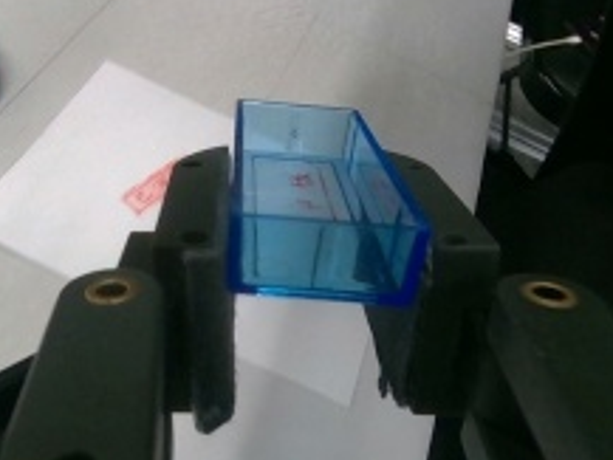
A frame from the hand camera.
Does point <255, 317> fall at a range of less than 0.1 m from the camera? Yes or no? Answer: No
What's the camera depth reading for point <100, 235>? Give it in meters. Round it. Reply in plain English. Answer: Depth: 0.22 m.
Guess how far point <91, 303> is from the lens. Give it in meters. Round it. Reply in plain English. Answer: 0.07 m or so.
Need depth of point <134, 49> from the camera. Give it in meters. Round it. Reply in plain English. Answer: That's 0.28 m.
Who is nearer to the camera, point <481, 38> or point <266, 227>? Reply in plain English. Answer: That's point <266, 227>.
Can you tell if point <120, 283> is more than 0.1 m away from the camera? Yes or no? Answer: No
